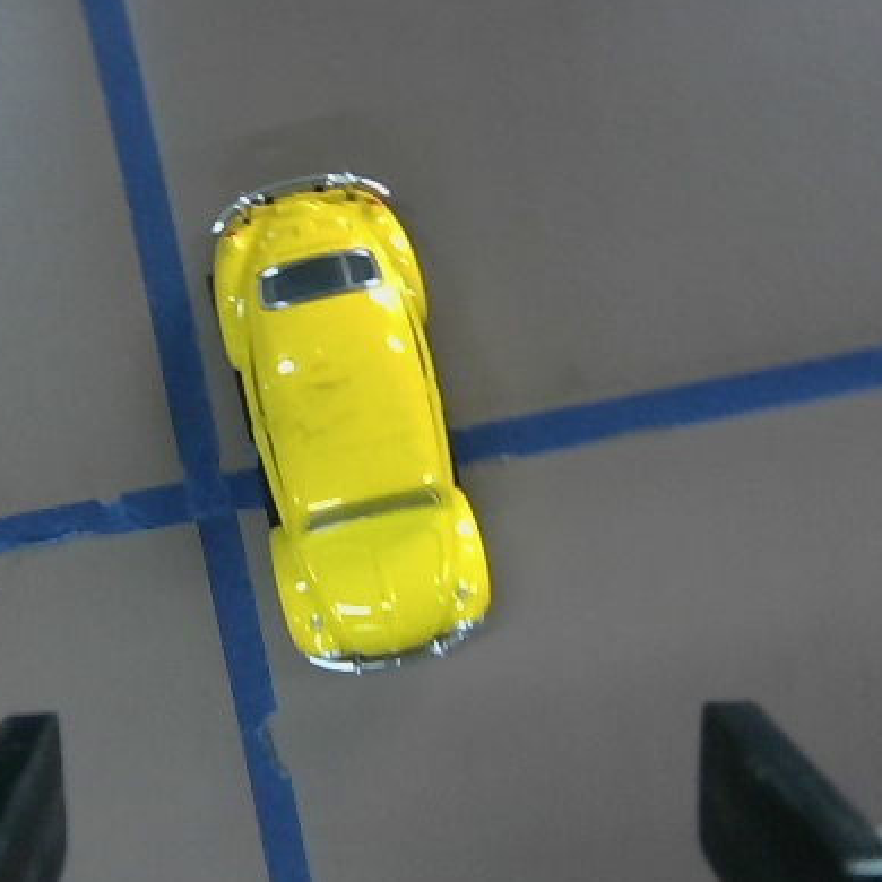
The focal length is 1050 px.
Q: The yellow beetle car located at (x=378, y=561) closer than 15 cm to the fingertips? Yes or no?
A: yes
